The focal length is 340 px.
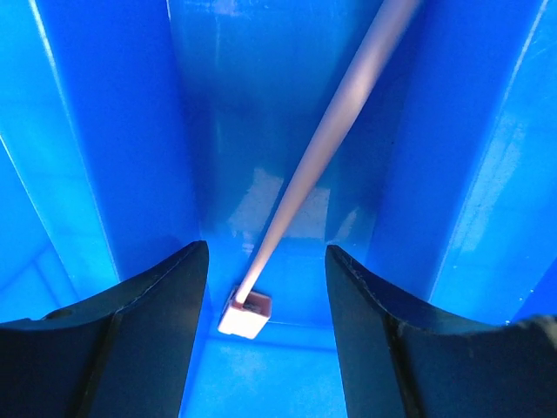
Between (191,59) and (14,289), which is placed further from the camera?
(14,289)

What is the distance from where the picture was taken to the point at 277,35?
0.109 metres

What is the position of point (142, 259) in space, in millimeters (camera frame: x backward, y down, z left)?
(-115, 16, 45)

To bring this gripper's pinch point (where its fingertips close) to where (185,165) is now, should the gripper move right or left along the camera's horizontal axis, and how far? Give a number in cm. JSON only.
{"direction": "left", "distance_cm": 3.1}

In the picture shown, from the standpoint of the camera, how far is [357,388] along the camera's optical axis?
0.302 ft

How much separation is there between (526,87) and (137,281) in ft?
0.448

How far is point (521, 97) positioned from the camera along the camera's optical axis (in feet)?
0.370

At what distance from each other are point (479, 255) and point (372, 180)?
65 millimetres

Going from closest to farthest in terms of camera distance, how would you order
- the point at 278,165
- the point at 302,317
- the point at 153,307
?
the point at 153,307
the point at 278,165
the point at 302,317

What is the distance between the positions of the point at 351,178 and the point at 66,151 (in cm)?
11.7

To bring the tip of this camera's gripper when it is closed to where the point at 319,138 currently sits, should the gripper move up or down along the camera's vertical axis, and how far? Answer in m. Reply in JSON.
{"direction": "up", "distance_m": 0.043}

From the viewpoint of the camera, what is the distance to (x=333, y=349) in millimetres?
184

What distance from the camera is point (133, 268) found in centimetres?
11.1

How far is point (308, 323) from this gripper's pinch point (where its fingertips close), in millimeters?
66

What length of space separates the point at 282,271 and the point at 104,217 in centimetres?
9.6

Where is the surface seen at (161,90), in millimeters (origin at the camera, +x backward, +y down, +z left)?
(-111, -40, 38)

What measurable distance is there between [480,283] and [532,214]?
4.2cm

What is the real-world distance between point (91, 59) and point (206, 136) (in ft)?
0.178

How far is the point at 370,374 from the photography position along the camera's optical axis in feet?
0.260

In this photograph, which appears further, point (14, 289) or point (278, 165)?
point (14, 289)

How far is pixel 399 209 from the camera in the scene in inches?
4.87

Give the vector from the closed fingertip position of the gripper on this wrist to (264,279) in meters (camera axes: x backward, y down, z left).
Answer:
(-0.026, 0.017, 0.001)

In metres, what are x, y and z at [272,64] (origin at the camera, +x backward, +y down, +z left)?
(-0.114, -0.050, 0.001)

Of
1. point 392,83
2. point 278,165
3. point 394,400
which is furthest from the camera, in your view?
point 278,165

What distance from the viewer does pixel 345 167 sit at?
13.4cm

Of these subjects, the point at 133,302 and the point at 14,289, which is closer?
the point at 133,302

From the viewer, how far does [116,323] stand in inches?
2.75
